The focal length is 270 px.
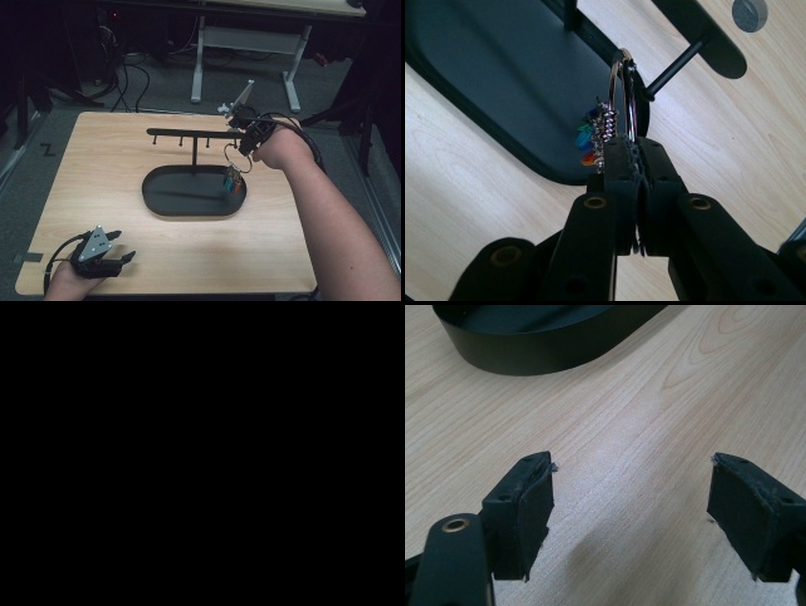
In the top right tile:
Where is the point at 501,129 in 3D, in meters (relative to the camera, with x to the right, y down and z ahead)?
(-0.113, -0.023, 0.299)

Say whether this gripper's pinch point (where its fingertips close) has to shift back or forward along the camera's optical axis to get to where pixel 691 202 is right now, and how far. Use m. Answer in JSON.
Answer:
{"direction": "back", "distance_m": 0.039}

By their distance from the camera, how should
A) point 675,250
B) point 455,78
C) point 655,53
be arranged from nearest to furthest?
point 675,250 → point 455,78 → point 655,53

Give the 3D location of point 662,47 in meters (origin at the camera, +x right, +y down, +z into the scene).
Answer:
(0.068, -0.122, 0.323)

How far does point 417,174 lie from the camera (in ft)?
0.95

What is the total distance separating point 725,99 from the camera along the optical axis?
0.34m

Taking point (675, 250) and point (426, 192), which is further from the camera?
point (426, 192)

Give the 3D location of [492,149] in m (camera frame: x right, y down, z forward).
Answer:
(-0.125, -0.001, 0.301)

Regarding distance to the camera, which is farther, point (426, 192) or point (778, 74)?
point (778, 74)

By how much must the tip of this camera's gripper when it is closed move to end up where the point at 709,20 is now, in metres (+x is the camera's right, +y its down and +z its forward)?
(0.035, -0.064, 0.007)

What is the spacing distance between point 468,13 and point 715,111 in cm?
30.3

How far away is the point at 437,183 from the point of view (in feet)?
0.97

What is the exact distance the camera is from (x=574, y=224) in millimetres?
65

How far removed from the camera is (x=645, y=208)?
0.275ft

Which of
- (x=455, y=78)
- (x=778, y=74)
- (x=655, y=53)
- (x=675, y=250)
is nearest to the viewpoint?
(x=675, y=250)

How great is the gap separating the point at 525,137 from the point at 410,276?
195 millimetres

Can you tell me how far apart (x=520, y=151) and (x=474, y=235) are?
107 millimetres

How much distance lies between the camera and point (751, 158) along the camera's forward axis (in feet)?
1.15

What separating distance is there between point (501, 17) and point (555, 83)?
89mm

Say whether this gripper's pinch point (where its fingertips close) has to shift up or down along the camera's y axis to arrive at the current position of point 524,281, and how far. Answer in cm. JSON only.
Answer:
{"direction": "down", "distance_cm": 1.8}

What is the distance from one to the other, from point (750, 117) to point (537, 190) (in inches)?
11.00

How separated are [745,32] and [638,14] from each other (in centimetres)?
13.9

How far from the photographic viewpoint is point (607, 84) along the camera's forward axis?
312 mm

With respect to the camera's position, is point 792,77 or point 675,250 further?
point 792,77

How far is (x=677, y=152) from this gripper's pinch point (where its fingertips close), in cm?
23.5

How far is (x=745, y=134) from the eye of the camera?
346 mm

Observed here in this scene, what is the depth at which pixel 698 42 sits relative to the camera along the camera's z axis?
0.430ft
